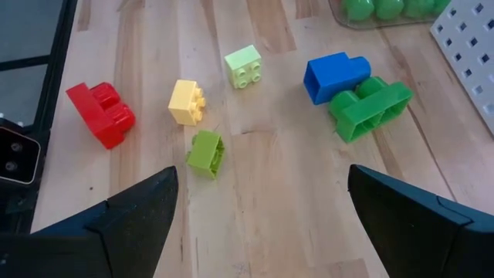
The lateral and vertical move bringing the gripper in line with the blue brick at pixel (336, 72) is 2.9 inches to the right and 1.2 inches up.
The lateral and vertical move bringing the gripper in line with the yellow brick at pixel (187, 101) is 2.5 inches to the left and 0.2 inches up.
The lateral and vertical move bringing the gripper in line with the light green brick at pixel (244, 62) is 0.5 inches to the left and 1.5 inches up.
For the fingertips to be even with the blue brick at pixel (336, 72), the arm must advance 5.6 inches.
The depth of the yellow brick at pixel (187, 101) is 9.0 inches.
